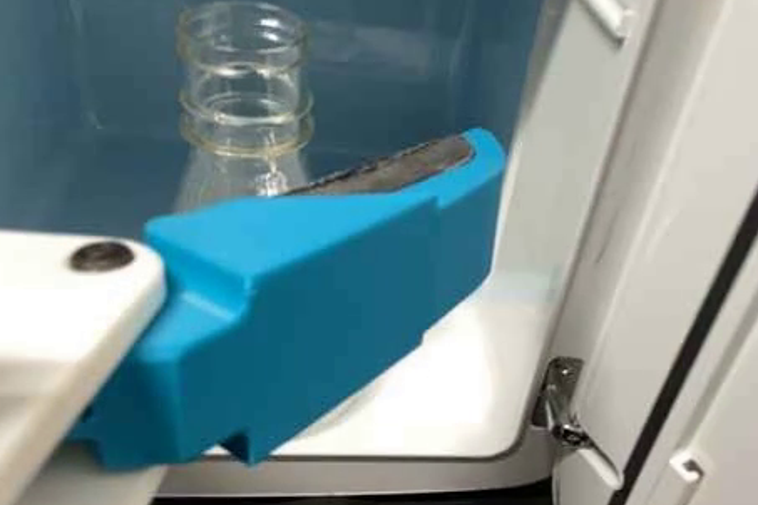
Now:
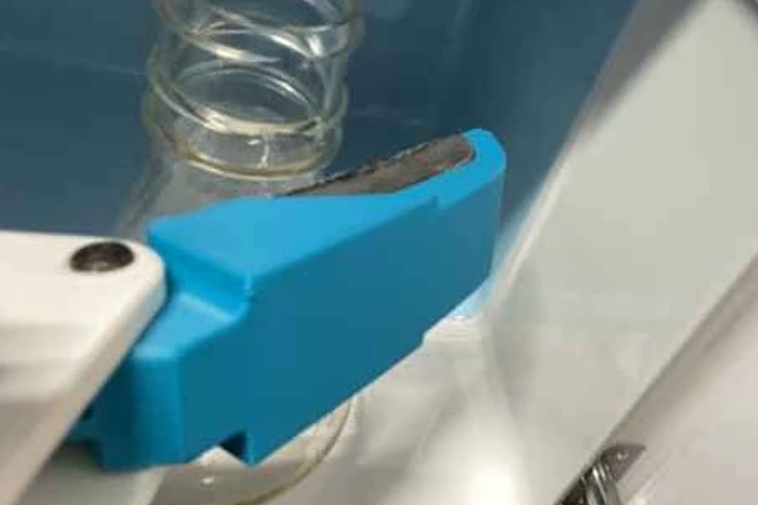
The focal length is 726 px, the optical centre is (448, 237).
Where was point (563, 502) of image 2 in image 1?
[530, 419]
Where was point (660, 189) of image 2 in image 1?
[557, 151]
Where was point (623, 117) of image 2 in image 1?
[539, 108]
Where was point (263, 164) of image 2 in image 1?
[254, 150]
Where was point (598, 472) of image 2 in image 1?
[550, 386]
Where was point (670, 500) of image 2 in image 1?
[595, 393]
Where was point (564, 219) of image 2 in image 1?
[517, 198]
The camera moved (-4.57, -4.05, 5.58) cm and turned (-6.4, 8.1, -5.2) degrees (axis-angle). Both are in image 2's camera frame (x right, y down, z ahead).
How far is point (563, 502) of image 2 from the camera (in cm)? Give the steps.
Match in image 1: (530, 419)
Lens distortion: small
Without the rotation = (530, 419) rotated by (6.4, -8.1, 5.2) degrees = (414, 336)
Parallax in y = 336 − 502 = -166 px
Pixels from centre = 336 − 237 = 99 px
Depth = (focal length × move down − pixels from centre × move ahead) / parallax = (726 × (-4.05) − 99 × 5.58) / (-166) = (-2940.3 − 552.42) / (-166) = -3492.72 / (-166) = 21.0 cm
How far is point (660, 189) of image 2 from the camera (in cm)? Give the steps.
Match in image 1: (557, 151)
Lens distortion: small
Without the rotation = (557, 151) rotated by (6.4, -8.1, 5.2) degrees = (466, 75)
Parallax in x = 466 − 660 = -194 px
Pixels from centre = 466 − 448 = 18 px
Depth = (focal length × move right − pixels from centre × move ahead) / parallax = (726 × (-4.57) − 18 × 5.58) / (-194) = (-3317.82 − 100.44) / (-194) = -3418.26 / (-194) = 17.6 cm
